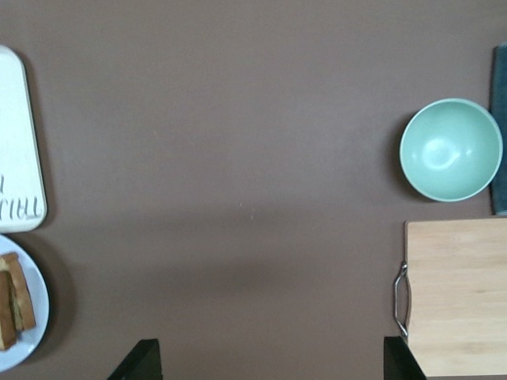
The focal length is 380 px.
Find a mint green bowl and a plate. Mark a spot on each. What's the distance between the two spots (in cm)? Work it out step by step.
Mint green bowl: at (450, 143), depth ≈ 53.0 cm
Plate: at (1, 364), depth ≈ 55.3 cm
Gap across the image ≈ 72.8 cm
Depth gap = 55.3 - 53.0 = 2.3 cm
Total distance = sqrt(gap across the image^2 + depth gap^2) = sqrt(72.8^2 + 2.3^2) = 72.8 cm
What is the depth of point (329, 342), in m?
0.57
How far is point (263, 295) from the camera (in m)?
0.57
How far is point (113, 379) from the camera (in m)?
0.12
